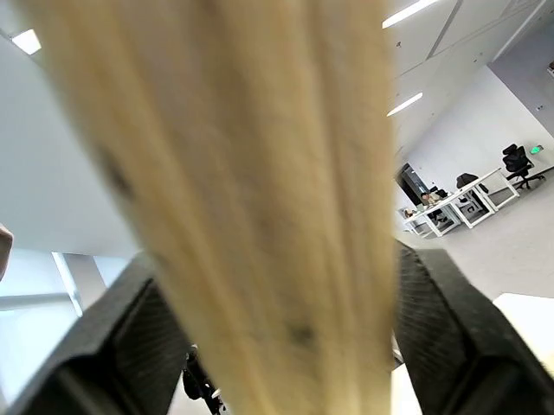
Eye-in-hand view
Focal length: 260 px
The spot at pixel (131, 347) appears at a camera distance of 6.1 centimeters.
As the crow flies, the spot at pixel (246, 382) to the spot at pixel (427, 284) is 5.2 centimeters.
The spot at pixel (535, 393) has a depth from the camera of 4.4 centimeters.
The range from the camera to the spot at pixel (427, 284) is 6.4 centimeters.
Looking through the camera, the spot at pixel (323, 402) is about 7.2 centimeters away.
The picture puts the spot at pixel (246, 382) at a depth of 6.8 centimeters.
